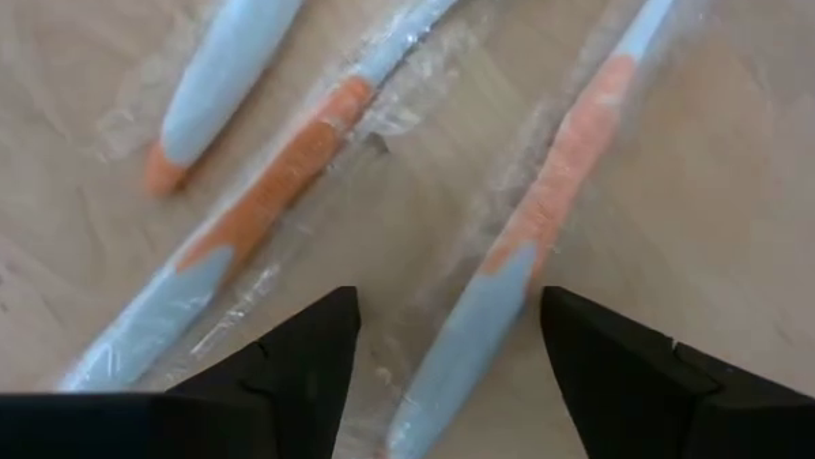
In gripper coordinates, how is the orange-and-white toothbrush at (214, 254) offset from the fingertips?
5.7 cm to the left; 1.3 cm up; 0.0 cm forward
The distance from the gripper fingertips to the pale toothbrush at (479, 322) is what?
0.9 cm
